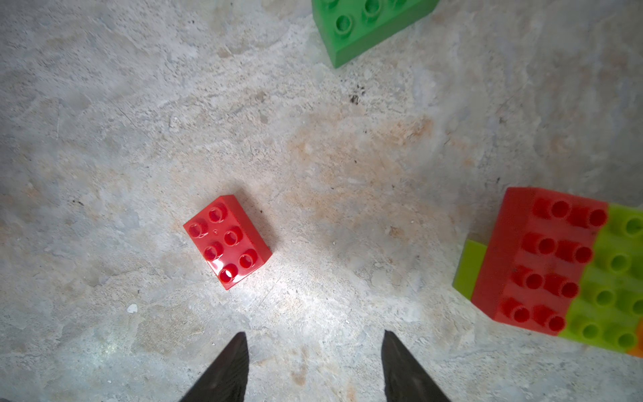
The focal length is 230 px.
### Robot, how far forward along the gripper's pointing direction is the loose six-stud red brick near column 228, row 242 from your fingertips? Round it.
2 inches

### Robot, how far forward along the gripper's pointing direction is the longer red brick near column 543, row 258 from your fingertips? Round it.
1 inch

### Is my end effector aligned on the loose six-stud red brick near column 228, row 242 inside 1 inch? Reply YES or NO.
NO

